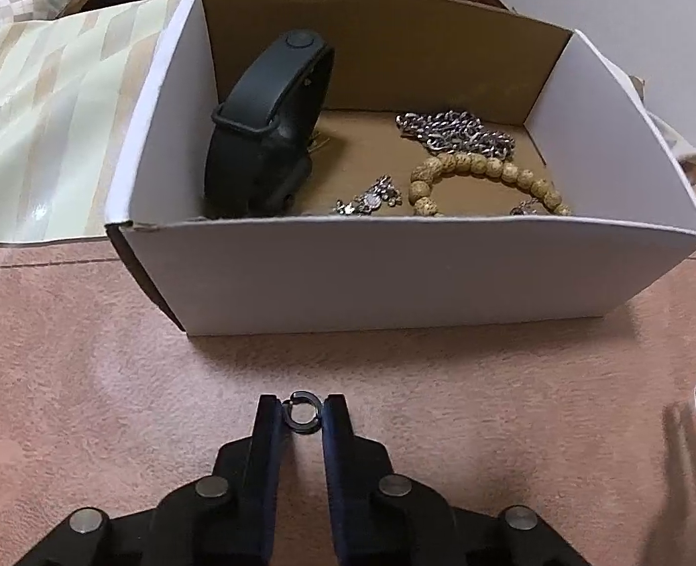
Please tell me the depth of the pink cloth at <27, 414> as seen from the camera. Maybe 11.1 cm.
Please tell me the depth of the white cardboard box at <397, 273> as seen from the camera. Maybe 10.3 cm.
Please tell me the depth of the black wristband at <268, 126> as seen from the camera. Maybe 12.3 cm.
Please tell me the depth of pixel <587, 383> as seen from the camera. Maybe 14.7 cm.
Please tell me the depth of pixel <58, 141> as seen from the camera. Maybe 15.4 cm.
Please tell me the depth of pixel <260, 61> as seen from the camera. Maybe 12.7 cm.
